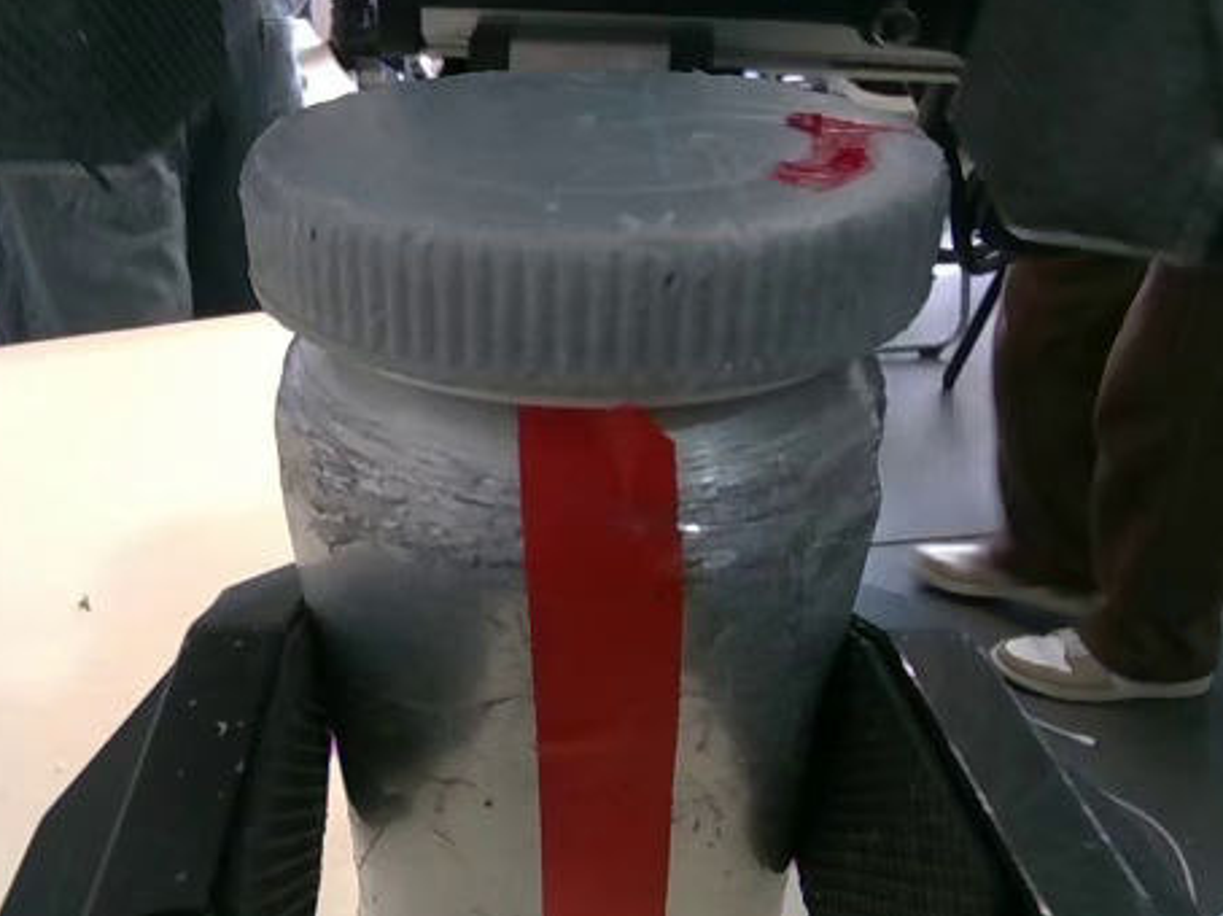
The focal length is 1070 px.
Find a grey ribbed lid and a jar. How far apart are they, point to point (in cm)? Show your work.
Grey ribbed lid: pixel (623, 235), depth ≈ 5.7 cm
Jar: pixel (588, 308), depth ≈ 5.8 cm
Gap in the image plane ≈ 0.4 cm
Depth gap = 5.8 - 5.7 = 0.1 cm
Distance = √(gap in the image plane² + depth gap²) = √(0.4² + 0.1²) = 0.4 cm
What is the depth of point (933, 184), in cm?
6.6
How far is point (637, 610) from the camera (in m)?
0.066
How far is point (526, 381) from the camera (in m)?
0.060
